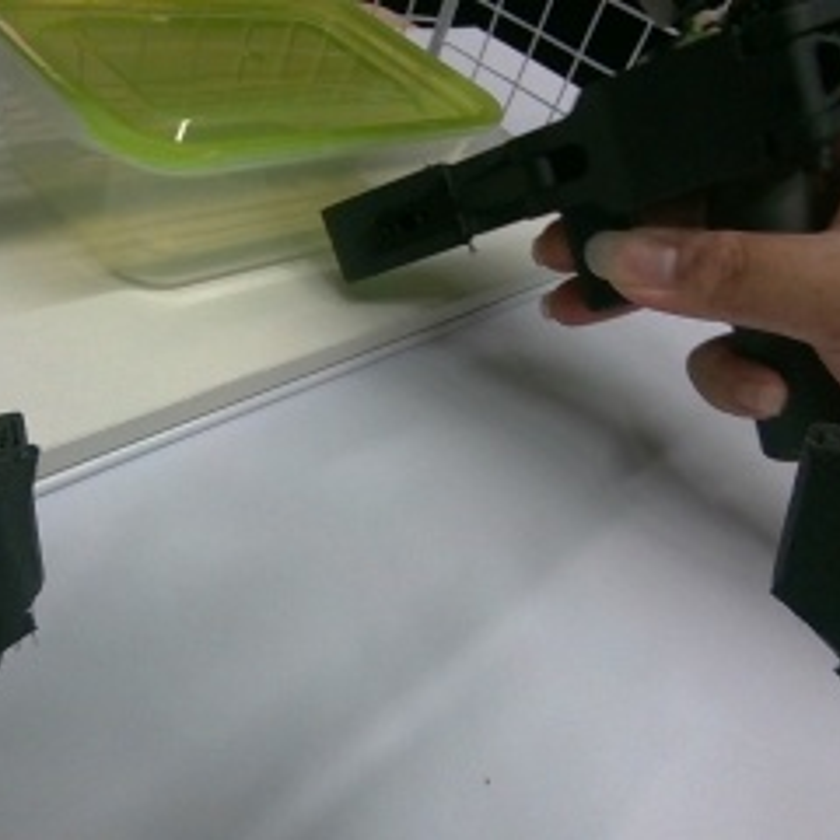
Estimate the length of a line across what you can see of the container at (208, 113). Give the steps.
Real size ≈ 14.0 cm
Opposite edges: (12, 143), (463, 143)
Size in pixels = 463 - 12 = 451 px
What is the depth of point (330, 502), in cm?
19.9
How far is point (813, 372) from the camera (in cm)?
19.6
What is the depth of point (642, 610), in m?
0.202
